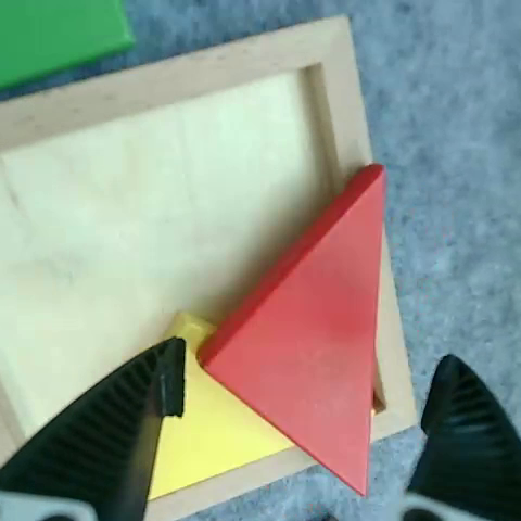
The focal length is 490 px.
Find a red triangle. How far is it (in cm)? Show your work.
Location: (306, 337)
Edges: (222, 323), (376, 330)
Apparent span = sqrt((376 - 222)**2 + (330 - 323)**2) = 154 px
Actual span ~ 4.1 cm
Distance = focal length * actual span / apparent span = 490 * 4.1 / 154 = 13.0 cm
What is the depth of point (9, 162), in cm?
11.6
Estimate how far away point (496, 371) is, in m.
0.16
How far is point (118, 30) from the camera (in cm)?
10.9
